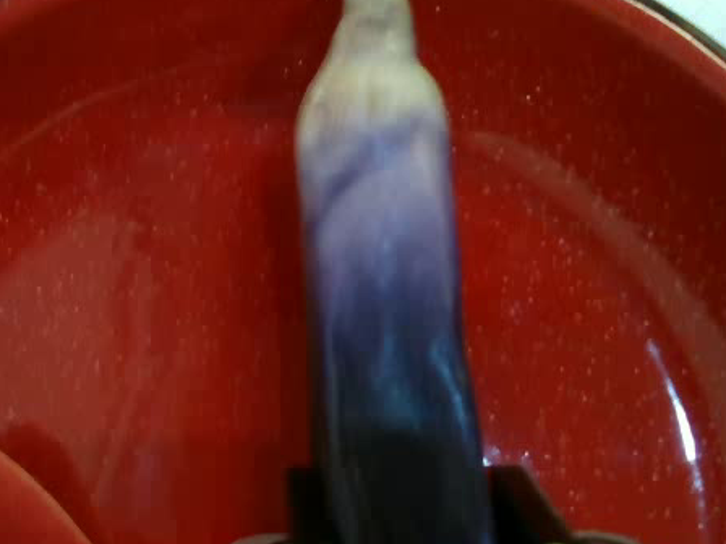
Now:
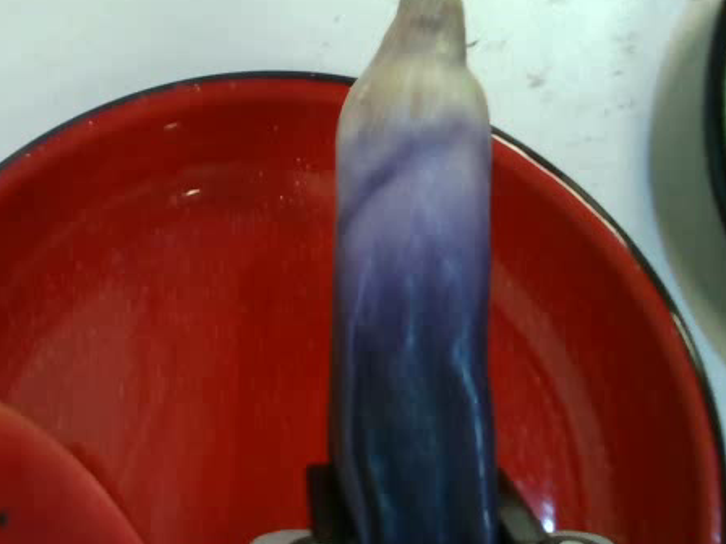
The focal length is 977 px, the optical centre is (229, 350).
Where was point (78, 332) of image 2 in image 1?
[39, 282]
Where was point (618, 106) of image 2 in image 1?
out of view
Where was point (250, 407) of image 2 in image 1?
[278, 393]
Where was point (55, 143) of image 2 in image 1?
[1, 6]
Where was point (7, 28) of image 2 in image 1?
out of view
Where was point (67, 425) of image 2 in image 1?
[23, 411]
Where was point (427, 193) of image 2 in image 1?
moved
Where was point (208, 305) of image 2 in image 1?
[220, 248]
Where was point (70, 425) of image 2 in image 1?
[27, 411]
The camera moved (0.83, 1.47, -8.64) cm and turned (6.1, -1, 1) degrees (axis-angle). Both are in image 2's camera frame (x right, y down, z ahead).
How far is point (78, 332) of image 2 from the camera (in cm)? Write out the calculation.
Same point in image 1: (39, 282)
Lens distortion: small
With the camera's turn undone = (39, 282) rotated by (-6.1, 1, -1) degrees = (57, 389)
Shift in y = 389 − 332 = 57 px
Pixels from centre = 389 − 350 = 39 px
Depth = (focal length × move down − pixels from centre × move ahead) / shift = (977 × 1.47 − 39 × (-8.64)) / 57 = (1436.19 − (-336.96)) / 57 = 1773.15 / 57 = 31.1 cm
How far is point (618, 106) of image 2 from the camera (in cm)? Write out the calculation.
Same point in image 1: out of view, so can't triangulate
Depth ≈ 31.1 cm
